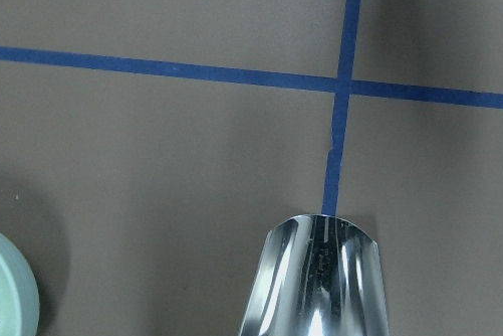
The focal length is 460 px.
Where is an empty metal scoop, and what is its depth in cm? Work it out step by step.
Pixel: (310, 333)
Edges: (243, 319), (387, 319)
Apparent size = 387 - 243 = 144 px
Actual size ~ 9.3 cm
Distance = focal length * actual size / apparent size = 460 * 9.3 / 144 = 29.7 cm
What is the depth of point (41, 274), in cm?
33.2
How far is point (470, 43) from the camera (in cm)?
31.8
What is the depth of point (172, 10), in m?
0.330
